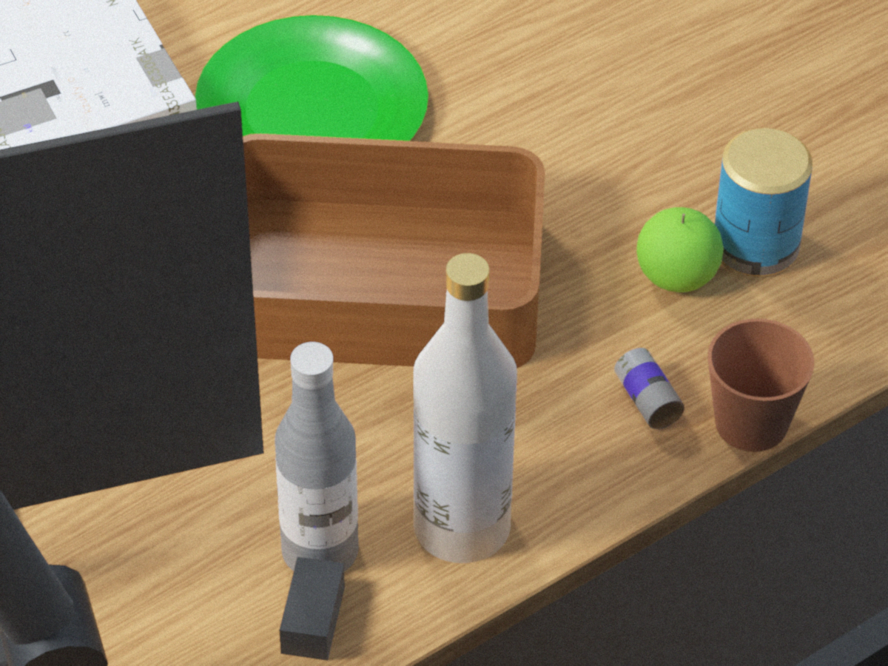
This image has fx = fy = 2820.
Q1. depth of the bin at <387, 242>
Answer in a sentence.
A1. The depth is 2.40 m.

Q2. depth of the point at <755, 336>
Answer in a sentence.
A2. The depth is 2.25 m.

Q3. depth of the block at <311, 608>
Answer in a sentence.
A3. The depth is 2.12 m.

